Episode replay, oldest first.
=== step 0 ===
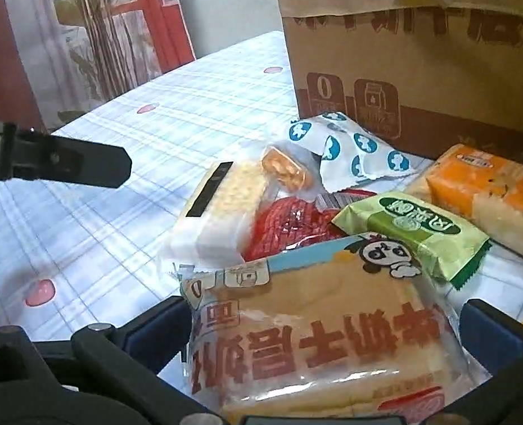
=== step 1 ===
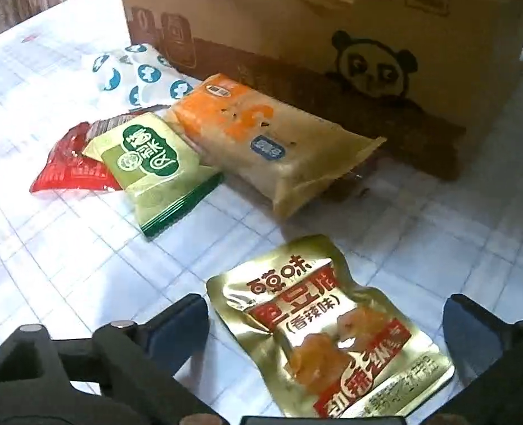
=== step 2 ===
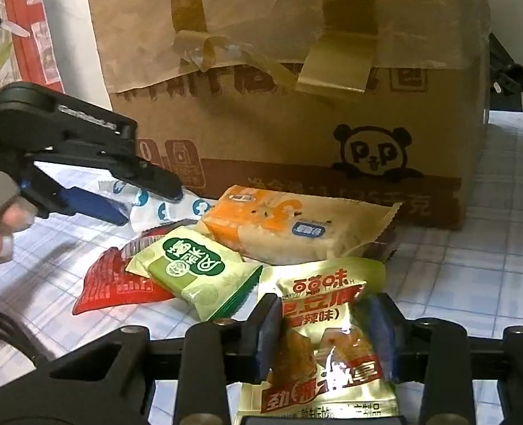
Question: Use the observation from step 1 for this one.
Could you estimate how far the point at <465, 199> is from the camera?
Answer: Roughly 19.0 centimetres

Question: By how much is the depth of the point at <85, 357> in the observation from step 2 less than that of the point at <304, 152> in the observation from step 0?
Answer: 17.5 centimetres

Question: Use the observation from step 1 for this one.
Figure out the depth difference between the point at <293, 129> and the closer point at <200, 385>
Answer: Roughly 4.2 centimetres

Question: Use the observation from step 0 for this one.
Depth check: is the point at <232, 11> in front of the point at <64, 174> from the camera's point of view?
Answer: No

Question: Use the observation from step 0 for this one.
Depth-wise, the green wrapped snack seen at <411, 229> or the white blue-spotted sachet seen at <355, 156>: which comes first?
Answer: The green wrapped snack

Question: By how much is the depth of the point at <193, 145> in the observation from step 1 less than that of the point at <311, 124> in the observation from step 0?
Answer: 4.2 centimetres

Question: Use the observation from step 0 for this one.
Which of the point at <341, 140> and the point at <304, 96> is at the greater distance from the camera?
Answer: The point at <304, 96>

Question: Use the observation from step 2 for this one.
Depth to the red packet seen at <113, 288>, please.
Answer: Roughly 24.0 centimetres

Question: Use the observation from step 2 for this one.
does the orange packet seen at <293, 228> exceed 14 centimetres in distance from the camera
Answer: Yes

